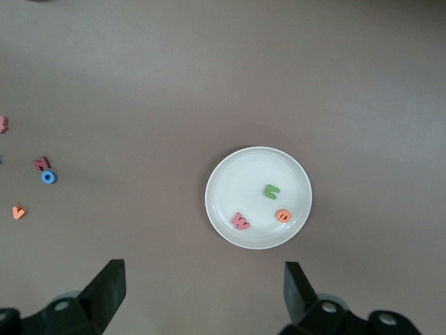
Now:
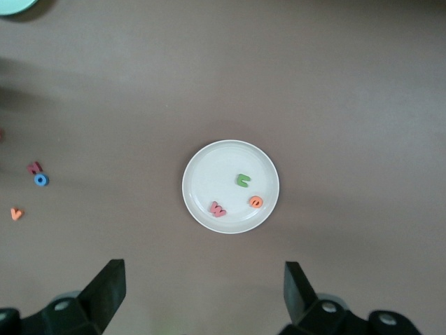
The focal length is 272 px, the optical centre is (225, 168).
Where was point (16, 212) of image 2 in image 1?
[18, 210]
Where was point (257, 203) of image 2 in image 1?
[285, 217]
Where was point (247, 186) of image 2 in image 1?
[275, 197]
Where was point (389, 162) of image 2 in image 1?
[432, 181]
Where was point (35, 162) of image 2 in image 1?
[43, 157]
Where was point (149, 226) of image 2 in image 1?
[164, 234]
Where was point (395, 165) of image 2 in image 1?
[438, 185]
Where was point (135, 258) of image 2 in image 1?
[146, 269]
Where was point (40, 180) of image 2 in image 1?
[47, 177]
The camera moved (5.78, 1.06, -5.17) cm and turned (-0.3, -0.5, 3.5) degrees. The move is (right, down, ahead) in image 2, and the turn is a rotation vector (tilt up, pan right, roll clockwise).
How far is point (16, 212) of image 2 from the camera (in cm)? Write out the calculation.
Match in image 1: (18, 210)
Lens distortion: small
Corrected for the turn = (18, 210) rotated by (0.3, 0.5, -3.5) degrees = (25, 221)
Shift in x = 25 - 16 = 9 px, too small to triangulate
Depth by eye ≈ 59.3 cm
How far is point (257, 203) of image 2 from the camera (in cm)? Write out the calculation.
Match in image 1: (285, 217)
Lens distortion: small
Corrected for the turn = (285, 217) rotated by (0.3, 0.5, -3.5) degrees = (290, 212)
Shift in x = 290 - 257 = 33 px
Pixels from centre = 290 - 225 = 65 px
Depth = (focal length * move right - pixels from centre * move ahead) / shift = (272 * 5.78 - 65 * (-5.17)) / 33 = (1572.16 - (-336.05)) / 33 = 1908.21 / 33 = 57.8 cm
